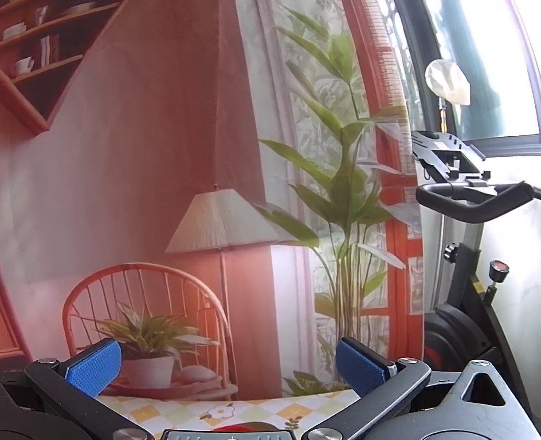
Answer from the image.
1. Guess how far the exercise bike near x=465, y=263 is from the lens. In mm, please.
Roughly 760 millimeters
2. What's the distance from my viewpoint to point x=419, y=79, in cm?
Roughly 126.3 centimeters
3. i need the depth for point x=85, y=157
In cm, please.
Roughly 63.6 centimeters
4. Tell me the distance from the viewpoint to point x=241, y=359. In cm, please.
Roughly 75.9 centimeters
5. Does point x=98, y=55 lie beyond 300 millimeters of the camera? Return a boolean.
True
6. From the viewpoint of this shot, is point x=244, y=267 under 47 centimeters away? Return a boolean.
False
